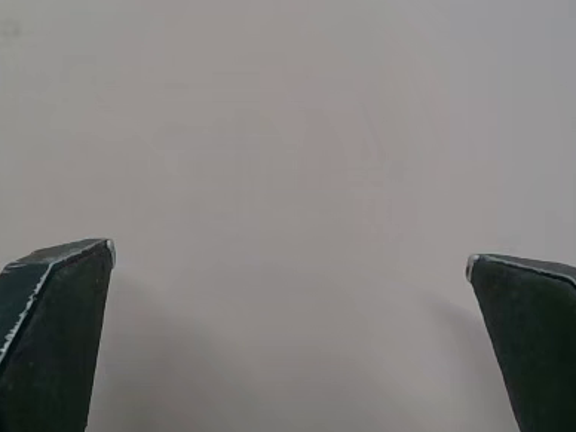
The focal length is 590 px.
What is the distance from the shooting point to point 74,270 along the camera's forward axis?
0.078m

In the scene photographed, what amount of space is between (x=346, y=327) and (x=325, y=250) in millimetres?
20

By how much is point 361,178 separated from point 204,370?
0.067 metres

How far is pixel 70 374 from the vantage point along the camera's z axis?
0.075 metres

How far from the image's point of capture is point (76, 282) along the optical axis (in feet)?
0.258

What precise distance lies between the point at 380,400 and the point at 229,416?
2.8 centimetres

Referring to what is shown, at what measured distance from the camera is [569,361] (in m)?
0.076

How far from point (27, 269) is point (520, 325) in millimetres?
69

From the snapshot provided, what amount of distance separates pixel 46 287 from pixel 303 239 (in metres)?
0.071

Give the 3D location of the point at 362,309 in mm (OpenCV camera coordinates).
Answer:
(15, 19, 120)

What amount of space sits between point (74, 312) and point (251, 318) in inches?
1.71

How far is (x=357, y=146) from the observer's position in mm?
156

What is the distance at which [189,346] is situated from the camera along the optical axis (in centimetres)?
10.6

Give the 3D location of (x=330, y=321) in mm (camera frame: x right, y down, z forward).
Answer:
(8, 21, 117)

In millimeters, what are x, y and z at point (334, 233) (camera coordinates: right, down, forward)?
(10, 4, 135)

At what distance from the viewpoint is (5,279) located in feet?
0.228

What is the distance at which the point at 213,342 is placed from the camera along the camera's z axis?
108 millimetres

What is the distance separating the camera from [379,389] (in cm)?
10.8
